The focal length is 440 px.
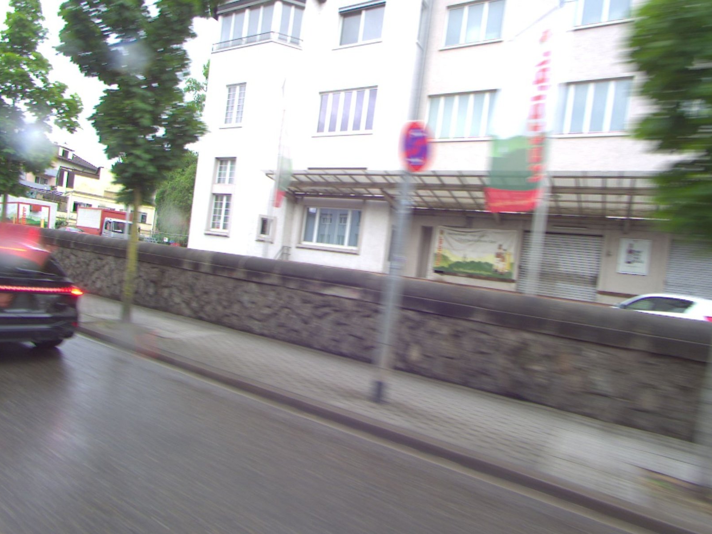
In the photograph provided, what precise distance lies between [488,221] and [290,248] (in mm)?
9789

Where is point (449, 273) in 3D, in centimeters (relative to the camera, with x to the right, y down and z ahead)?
(421, 26, 1982)

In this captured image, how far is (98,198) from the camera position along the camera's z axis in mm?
61245

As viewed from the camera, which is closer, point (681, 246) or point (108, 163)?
point (681, 246)

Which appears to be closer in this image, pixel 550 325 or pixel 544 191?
pixel 550 325

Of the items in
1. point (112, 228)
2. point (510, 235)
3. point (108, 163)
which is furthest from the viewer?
point (112, 228)

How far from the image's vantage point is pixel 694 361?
202 inches

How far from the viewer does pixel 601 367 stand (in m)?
5.61

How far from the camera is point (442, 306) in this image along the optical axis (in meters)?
6.72

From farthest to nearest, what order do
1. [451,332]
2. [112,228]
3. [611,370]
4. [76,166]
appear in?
[76,166], [112,228], [451,332], [611,370]

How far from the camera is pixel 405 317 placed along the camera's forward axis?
22.9ft

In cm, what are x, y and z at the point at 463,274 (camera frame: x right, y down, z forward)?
(477, 33, 1954)

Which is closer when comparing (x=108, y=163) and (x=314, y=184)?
(x=108, y=163)

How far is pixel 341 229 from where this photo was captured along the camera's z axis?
21970mm

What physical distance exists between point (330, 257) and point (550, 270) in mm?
9803

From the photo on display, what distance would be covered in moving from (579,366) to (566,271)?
13.5 meters

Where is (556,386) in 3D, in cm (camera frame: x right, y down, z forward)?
(267, 153, 587)

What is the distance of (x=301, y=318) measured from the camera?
26.6 ft

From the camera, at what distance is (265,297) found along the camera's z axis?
861cm

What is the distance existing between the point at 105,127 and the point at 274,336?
460 cm

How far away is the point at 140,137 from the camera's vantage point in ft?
24.8

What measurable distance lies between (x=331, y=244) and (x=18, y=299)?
1723cm

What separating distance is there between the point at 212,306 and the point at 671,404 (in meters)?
8.01
